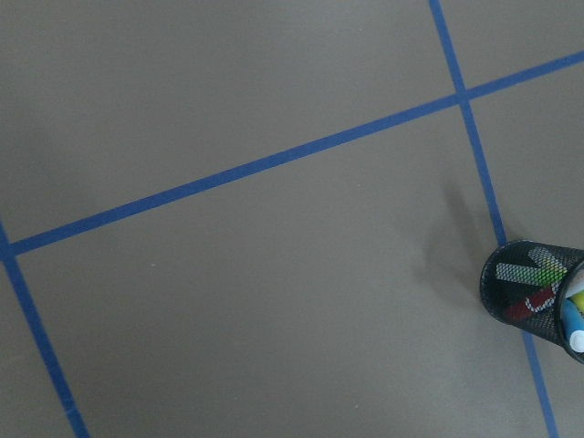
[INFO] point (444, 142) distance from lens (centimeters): 38.2
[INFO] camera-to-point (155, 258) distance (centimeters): 34.5
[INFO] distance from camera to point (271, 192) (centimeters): 35.8
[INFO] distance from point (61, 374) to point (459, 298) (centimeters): 34.9
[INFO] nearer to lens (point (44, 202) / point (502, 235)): point (44, 202)
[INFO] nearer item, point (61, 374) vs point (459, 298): point (61, 374)
